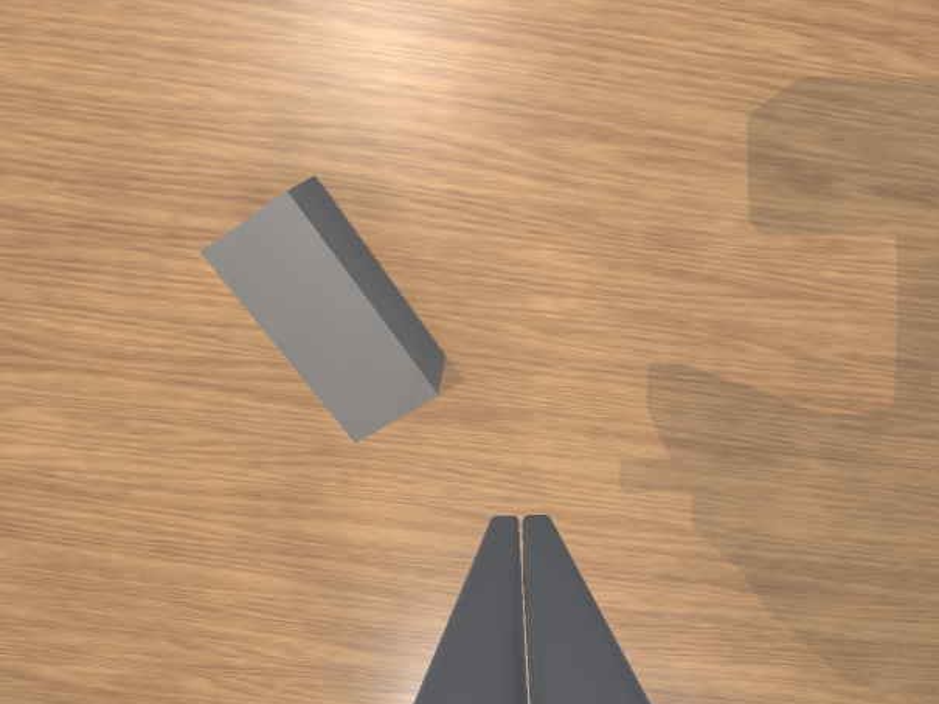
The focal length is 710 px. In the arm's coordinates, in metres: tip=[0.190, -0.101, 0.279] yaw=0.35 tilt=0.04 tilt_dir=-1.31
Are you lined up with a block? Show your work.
Block: pixel (329, 309)
Spot straight below the gripper: (508, 260)
Offset right in the image ≈ -0.076 m
Offset up in the image ≈ -0.008 m
Image right, in the arm's axes = (cos(yaw), sin(yaw)) = (cos(0.35), sin(0.35)) = (0.939, 0.343)
Image up, in the arm's axes = (-sin(yaw), cos(yaw)) = (-0.343, 0.939)
Move = offset right × image right + offset up × image up = -0.076 × (0.939, 0.343) + (-0.008) × (-0.343, 0.939) = (-0.069, -0.034) m
New position = tip + move = (0.190, -0.101) + (-0.069, -0.034) = (0.121, -0.135) m
Length of the move = √((-0.069)² + (-0.034)²) = 0.077 m
Lined up (within 0.02 m)? 0.077 ≥ 0.02, so no
